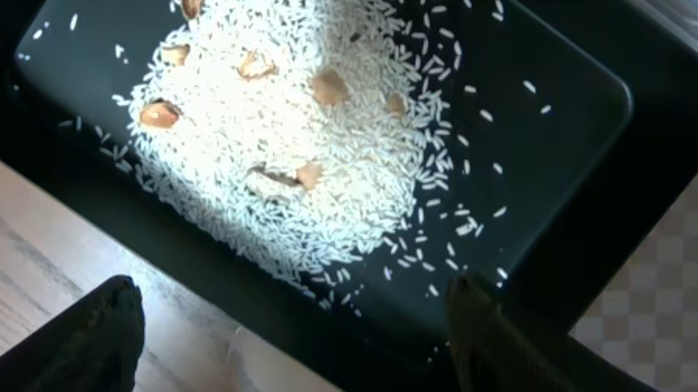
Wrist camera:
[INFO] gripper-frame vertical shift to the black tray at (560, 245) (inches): down 3.1
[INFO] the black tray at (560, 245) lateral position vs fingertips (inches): right 4.9
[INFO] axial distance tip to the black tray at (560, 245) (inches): 4.4
